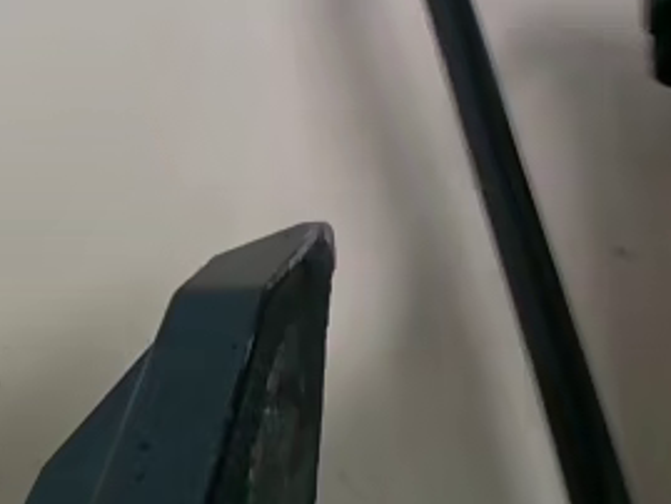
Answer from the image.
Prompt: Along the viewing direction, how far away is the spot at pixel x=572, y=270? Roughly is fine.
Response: In this image, the depth of the spot at pixel x=572, y=270 is roughly 14 centimeters.

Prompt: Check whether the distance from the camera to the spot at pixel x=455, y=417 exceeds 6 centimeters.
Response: yes

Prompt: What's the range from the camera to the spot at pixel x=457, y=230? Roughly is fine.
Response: The camera is separated from the spot at pixel x=457, y=230 by 14 centimeters.

